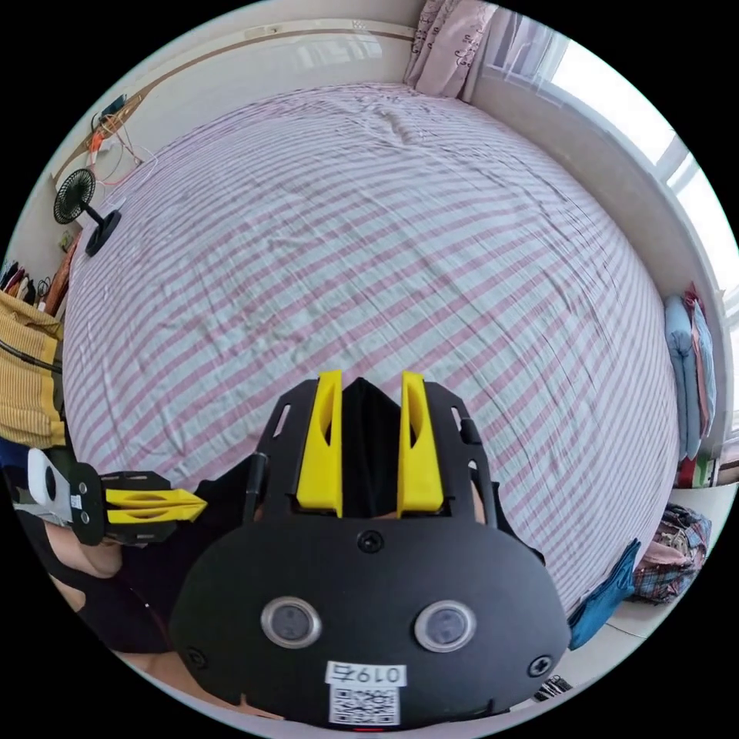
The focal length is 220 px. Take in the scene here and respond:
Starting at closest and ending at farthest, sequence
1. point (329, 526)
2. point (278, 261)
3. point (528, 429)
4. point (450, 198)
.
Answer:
1. point (329, 526)
2. point (528, 429)
3. point (278, 261)
4. point (450, 198)

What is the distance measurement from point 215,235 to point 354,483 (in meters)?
0.51

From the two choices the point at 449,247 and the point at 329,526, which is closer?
the point at 329,526

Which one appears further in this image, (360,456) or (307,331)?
(307,331)

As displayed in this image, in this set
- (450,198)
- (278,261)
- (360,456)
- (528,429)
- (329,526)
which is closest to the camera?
(329,526)

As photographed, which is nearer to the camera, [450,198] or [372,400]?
[372,400]

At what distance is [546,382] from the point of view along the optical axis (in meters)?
0.29

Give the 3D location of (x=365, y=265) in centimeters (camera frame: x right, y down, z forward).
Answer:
(-1.1, -17.2, 32.0)

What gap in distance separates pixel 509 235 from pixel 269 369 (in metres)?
0.54

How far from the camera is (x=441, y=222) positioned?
1.141 ft

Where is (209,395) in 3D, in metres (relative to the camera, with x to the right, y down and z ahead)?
(-0.239, 0.032, 0.262)

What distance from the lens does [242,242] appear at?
313 millimetres

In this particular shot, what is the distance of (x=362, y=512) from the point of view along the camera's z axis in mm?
227

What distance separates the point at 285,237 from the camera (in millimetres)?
321

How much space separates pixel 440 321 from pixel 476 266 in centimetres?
14.1

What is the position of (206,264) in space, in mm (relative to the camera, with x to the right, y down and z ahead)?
(-309, -203, 299)

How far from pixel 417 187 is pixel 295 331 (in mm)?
417

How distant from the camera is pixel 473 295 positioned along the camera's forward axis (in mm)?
319

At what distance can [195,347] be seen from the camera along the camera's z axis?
0.897 feet

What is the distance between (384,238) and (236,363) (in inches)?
12.42

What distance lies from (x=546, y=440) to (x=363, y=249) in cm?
43.6

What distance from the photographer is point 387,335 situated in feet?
0.99

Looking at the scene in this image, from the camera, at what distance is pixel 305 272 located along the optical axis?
310 millimetres
